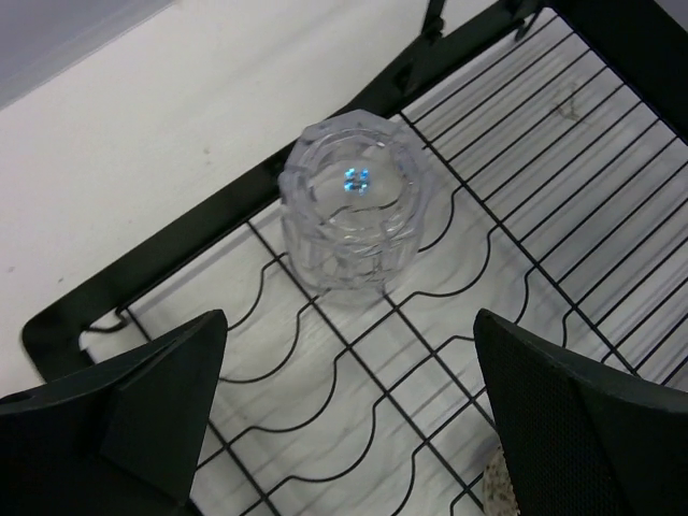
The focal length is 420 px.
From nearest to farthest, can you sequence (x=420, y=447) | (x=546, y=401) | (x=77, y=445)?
(x=77, y=445)
(x=546, y=401)
(x=420, y=447)

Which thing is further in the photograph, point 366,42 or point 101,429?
point 366,42

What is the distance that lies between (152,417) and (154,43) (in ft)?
1.03

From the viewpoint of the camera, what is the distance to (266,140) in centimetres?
30.2

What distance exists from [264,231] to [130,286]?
0.08m

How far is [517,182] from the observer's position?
0.29m

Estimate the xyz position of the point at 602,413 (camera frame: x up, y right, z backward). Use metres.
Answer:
(-0.026, 0.044, -0.073)

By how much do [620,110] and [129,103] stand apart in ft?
1.18

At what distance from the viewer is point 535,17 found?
315 millimetres

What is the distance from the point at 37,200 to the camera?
0.28 m

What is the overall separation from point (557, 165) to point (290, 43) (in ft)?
0.71

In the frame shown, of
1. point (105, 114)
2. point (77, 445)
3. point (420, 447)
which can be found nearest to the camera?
point (77, 445)

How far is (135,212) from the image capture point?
28.6 centimetres

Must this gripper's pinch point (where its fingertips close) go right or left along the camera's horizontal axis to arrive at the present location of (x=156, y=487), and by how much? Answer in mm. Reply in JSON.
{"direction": "left", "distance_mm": 44}

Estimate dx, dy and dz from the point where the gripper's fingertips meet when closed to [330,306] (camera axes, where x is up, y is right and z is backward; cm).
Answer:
(-0.8, -1.2, -11.1)

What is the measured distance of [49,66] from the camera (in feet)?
1.04

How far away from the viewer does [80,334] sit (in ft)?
0.81

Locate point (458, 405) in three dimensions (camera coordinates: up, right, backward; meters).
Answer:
(-0.085, 0.064, -0.253)

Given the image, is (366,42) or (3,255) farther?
(366,42)

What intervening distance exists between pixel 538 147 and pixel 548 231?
0.06 meters

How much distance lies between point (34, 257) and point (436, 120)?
28.6 centimetres

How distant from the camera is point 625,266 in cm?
28.2

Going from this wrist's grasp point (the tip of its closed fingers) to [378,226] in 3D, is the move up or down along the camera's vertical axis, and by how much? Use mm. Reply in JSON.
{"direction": "up", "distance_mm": 34}

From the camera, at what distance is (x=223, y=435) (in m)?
0.25

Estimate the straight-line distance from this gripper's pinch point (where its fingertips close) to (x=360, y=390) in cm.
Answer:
11.7

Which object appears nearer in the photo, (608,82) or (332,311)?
(332,311)

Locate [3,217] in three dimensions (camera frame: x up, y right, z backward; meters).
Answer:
(0.032, -0.235, -0.281)
